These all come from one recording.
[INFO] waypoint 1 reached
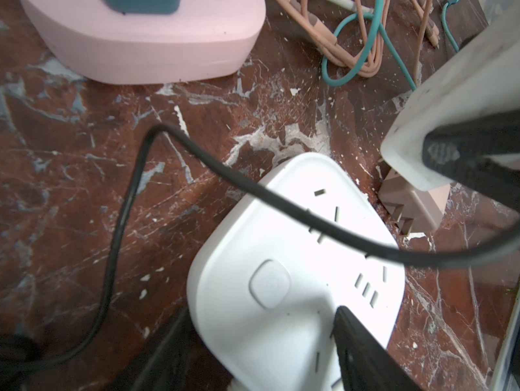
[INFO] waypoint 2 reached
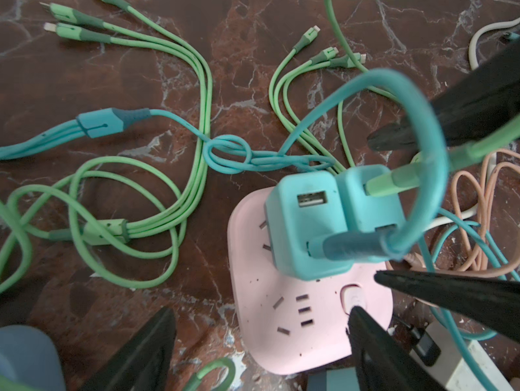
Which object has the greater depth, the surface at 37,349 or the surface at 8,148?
the surface at 8,148
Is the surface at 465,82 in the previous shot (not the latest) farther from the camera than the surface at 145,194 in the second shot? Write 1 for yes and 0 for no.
0
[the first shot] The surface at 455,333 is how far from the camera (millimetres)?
~185 millimetres
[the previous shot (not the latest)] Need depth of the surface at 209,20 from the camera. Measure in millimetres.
~94 millimetres
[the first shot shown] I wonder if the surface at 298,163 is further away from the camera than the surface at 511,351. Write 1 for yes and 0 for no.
0
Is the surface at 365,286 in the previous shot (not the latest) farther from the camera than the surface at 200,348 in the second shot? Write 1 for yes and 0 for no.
0
